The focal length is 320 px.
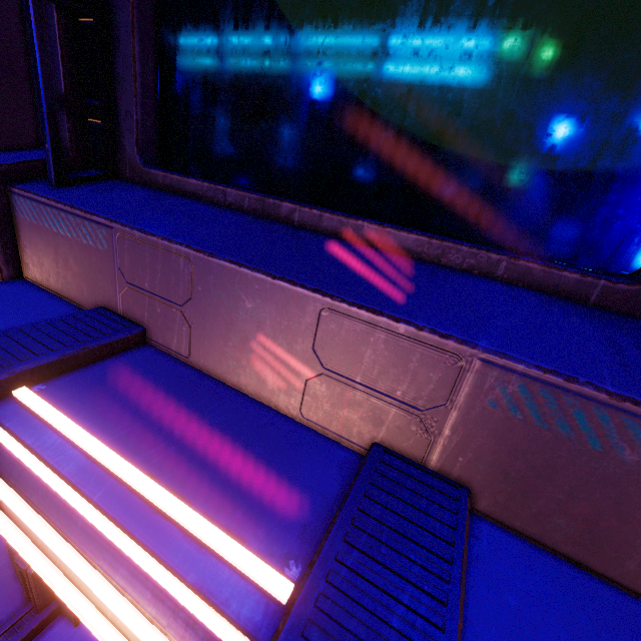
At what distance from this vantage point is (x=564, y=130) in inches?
53.7

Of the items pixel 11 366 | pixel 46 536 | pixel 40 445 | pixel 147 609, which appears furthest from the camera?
pixel 11 366

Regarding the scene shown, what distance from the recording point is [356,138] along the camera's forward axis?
175cm

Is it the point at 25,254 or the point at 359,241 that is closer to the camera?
the point at 359,241

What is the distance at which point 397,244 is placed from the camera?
64.3 inches

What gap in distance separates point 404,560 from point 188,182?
7.54ft

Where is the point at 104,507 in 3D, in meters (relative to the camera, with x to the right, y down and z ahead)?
(-0.71, 0.61, 1.05)

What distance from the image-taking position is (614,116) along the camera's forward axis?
1.29 m

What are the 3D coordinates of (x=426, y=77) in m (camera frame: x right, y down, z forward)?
(0.50, -1.16, 1.53)

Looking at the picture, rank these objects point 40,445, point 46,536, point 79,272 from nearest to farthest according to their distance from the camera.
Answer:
1. point 46,536
2. point 40,445
3. point 79,272

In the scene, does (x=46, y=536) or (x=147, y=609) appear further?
(x=46, y=536)

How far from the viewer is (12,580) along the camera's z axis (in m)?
4.44

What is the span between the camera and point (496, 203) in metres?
1.54

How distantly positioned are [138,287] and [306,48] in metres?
1.61

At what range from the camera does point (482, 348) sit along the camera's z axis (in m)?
1.09

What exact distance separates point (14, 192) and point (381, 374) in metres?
2.65

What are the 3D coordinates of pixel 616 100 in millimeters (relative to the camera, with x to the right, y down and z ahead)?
(1173, -871, 1271)

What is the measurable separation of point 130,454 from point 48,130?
213 centimetres

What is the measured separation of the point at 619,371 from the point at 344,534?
1021mm

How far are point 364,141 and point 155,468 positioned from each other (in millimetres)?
1818

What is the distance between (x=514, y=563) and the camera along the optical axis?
1110 mm

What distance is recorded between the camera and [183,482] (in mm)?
1155

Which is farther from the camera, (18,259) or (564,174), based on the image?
(18,259)
